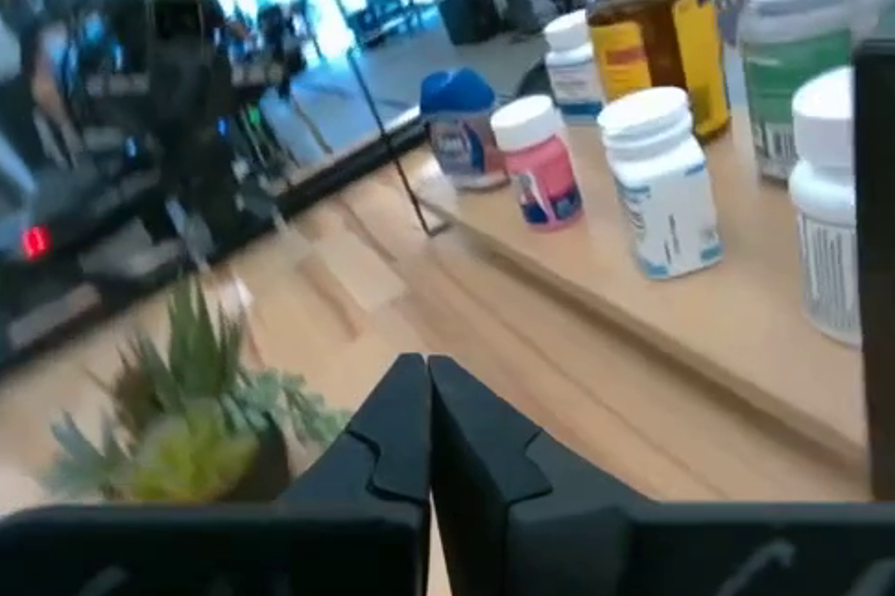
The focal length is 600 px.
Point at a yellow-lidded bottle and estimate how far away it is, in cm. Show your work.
Position in the image: (650, 6)
Opposite edges: (593, 47), (717, 31)
Span in pixels = √((717 − 593)² + (47 − 31)²) = 125 px
Actual span ≈ 7.3 cm
Distance from the camera = focal length × actual span ÷ span in pixels = 600 × 7.3 ÷ 125 = 35.0 cm
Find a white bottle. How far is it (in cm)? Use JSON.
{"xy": [646, 122], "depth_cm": 26.7}
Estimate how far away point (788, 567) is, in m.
0.036
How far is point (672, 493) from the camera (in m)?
0.258
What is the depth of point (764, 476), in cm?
24.7
